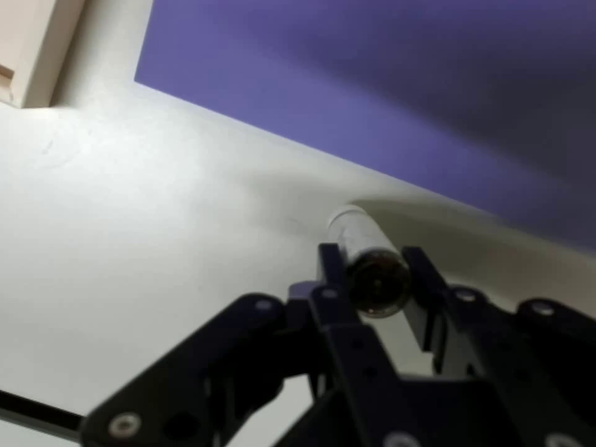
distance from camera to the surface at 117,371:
253 millimetres
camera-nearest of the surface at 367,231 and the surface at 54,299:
the surface at 367,231
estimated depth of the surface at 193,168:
226 millimetres
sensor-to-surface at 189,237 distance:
236 millimetres
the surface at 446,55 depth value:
220 millimetres
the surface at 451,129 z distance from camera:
229 millimetres
